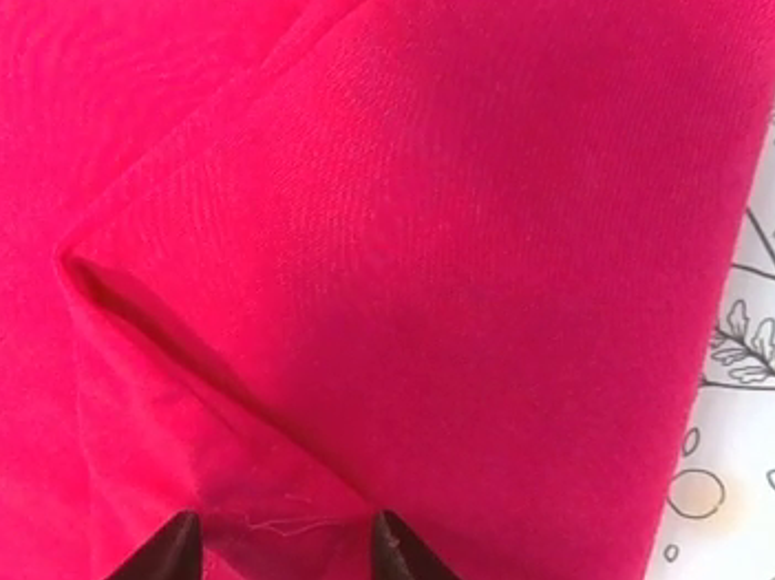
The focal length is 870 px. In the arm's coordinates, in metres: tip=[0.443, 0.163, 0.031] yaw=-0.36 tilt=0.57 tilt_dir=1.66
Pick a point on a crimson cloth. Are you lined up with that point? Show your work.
Crimson cloth: at (34, 219)
Going straight down, the gripper lands at: (301, 501)
Offset right in the image ~ -0.052 m
Offset up in the image ~ 0.049 m
Image right, in the arm's axes = (cos(yaw), sin(yaw)) = (cos(-0.36), sin(-0.36)) = (0.936, -0.352)
Image up, in the arm's axes = (-sin(yaw), cos(yaw)) = (0.352, 0.936)
Move = offset right * image right + offset up * image up = -0.052 * (0.936, -0.352) + 0.049 * (0.352, 0.936) = (-0.031, 0.064) m
New position = tip + move = (0.443, 0.163) + (-0.031, 0.064) = (0.412, 0.227) m
Length of the move = sqrt((-0.031)**2 + 0.064**2) = 0.071 m
Lined up (within 0.02 m)? 0.071 >= 0.02, so no
